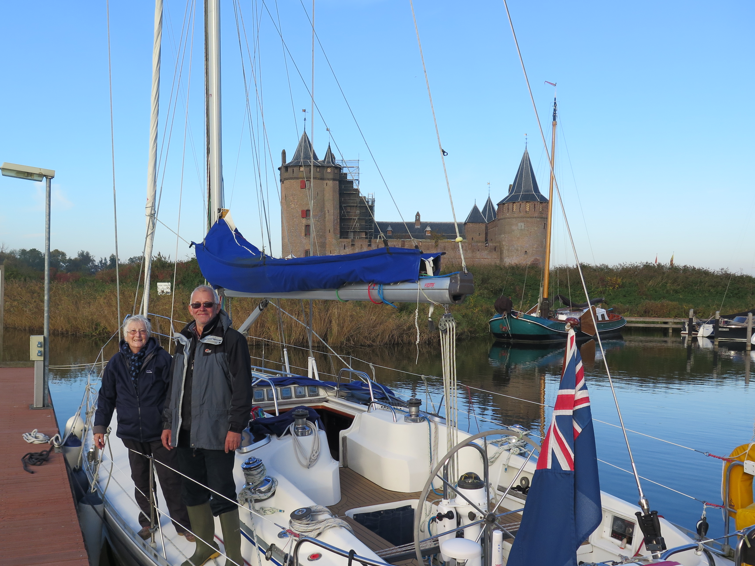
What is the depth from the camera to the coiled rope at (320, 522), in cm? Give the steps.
Opposite edges: (287, 529), (348, 523)
Physical size across the view ≈ 32.7 cm
Size in pixels = sqrt((348 - 287)^2 + (529 - 523)^2) = 61 px
Focal length ≈ 590 px
Depth = focal length * physical size / size in pixels = 590 * 32.7 / 61 = 316.3 cm
